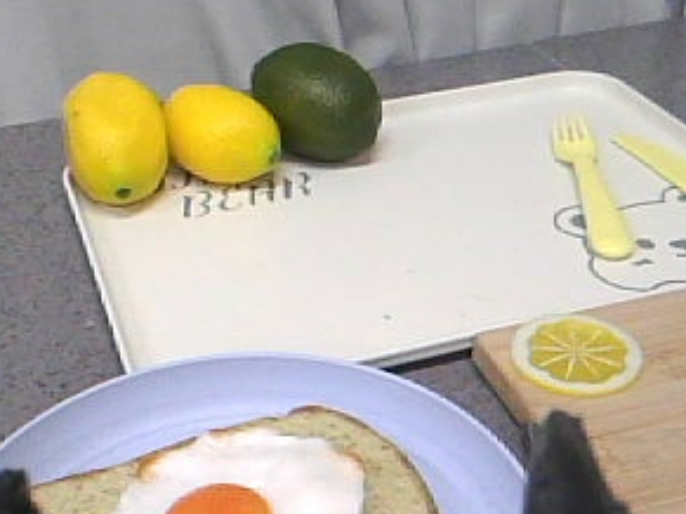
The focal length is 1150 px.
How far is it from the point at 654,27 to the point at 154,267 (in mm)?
493

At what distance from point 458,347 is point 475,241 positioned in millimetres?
106

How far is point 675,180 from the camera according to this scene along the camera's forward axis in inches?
27.19

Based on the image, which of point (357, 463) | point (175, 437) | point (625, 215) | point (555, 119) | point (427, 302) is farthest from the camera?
point (555, 119)

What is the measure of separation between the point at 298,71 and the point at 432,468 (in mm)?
307

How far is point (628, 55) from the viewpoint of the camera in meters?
0.87

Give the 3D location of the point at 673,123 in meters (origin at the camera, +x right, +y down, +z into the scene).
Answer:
(0.207, -0.083, 0.738)

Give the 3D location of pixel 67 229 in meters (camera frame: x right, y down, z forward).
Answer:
(-0.159, -0.016, 0.664)

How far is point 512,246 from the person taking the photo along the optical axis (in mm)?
634

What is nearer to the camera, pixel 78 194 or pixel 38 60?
pixel 78 194

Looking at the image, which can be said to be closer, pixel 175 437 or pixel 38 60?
pixel 175 437

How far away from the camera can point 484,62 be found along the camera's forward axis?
873 millimetres

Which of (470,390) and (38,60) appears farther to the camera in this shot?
(38,60)

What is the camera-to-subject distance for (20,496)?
4.19 inches

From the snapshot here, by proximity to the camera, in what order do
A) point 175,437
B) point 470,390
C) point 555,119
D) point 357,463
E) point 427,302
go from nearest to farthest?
point 357,463
point 175,437
point 470,390
point 427,302
point 555,119

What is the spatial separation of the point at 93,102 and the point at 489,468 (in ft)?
1.11

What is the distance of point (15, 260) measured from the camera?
63.7cm

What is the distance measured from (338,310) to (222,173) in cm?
14.0

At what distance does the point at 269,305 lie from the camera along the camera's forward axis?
1.942ft

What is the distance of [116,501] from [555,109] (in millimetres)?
456

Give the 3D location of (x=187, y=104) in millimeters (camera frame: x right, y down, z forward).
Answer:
(-92, -89, 681)

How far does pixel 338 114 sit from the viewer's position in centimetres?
69.0

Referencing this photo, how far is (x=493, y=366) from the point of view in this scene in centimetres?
52.2
